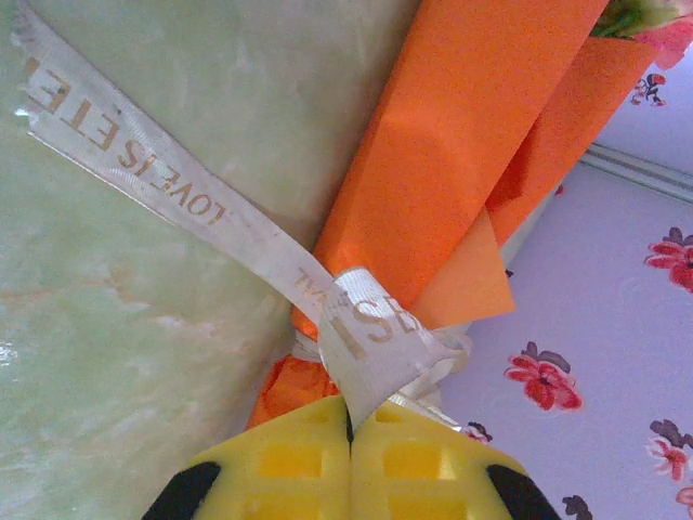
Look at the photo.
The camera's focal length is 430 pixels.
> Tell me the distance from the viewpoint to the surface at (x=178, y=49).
13.2cm.
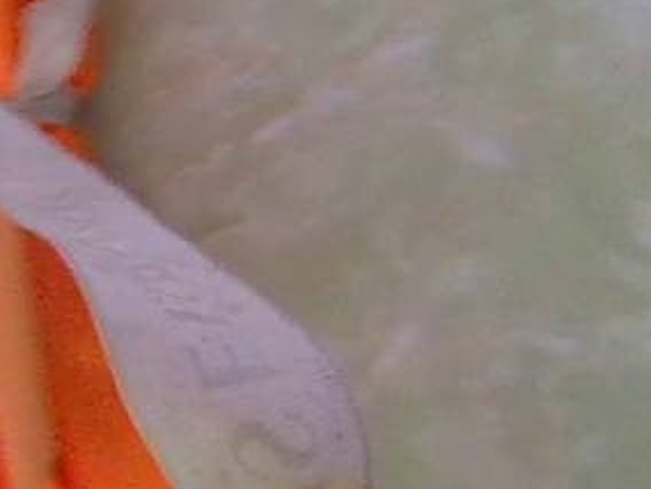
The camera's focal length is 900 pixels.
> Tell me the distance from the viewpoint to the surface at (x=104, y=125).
33.7cm.
